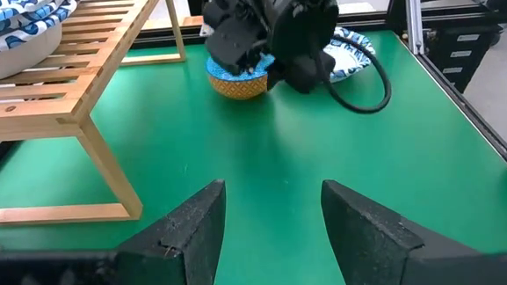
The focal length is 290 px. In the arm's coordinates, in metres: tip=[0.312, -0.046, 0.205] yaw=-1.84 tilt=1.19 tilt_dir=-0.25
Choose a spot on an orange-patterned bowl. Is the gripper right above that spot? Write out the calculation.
Orange-patterned bowl: at (242, 86)
Where the gripper would land: below the picture
Gap right in the picture ≈ -0.028 m
Gap up in the picture ≈ 0.323 m
Picture right, in the arm's axes = (cos(yaw), sin(yaw)) = (cos(-1.84), sin(-1.84)) = (-0.266, -0.964)
Picture up, in the arm's axes = (-sin(yaw), cos(yaw)) = (0.964, -0.266)
Move = gap right · picture right + gap up · picture up = -0.028 · (-0.266, -0.964) + 0.323 · (0.964, -0.266) = (0.319, -0.059) m
Target = tip + move = (0.312, -0.046) + (0.319, -0.059) = (0.631, -0.105) m
Distance to move = √(0.319² + (-0.059)²) = 0.324 m
Lined up (within 0.02 m)? 0.324 ≥ 0.02, so no
